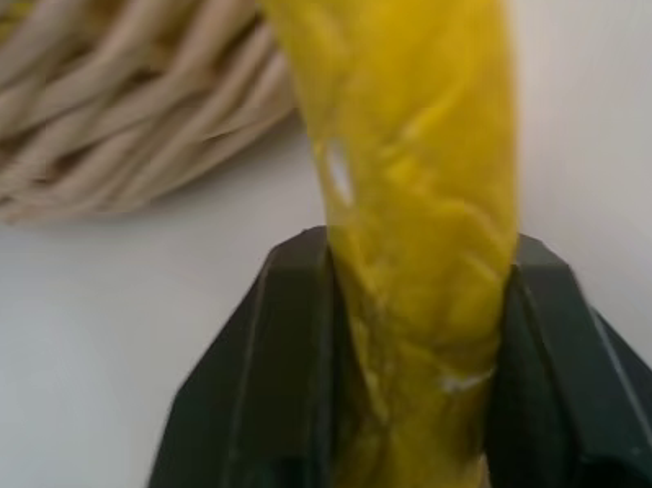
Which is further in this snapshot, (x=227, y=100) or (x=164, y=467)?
(x=227, y=100)

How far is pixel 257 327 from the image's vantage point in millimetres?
65

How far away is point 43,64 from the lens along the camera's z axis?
9.1 cm

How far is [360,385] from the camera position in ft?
0.244

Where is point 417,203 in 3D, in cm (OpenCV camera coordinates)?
(0.9, -0.4, 6.3)

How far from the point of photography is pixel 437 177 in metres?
0.062

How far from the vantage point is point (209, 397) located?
63 millimetres

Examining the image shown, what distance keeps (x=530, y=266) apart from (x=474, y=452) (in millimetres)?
25

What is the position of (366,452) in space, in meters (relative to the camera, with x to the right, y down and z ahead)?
(0.005, 0.024, 0.078)

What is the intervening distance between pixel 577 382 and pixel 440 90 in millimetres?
30

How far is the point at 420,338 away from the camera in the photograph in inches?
2.70

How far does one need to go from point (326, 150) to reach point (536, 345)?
28 mm

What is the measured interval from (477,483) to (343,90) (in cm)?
5.5

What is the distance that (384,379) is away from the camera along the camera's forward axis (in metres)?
0.072

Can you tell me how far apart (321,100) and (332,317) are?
2.3 centimetres

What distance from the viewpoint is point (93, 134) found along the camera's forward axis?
103 mm

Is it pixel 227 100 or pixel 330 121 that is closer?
pixel 330 121

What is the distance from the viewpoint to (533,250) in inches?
2.90

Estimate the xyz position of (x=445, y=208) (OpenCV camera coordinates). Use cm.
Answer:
(1.2, -0.4, 6.3)

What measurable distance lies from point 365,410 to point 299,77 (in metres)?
0.038
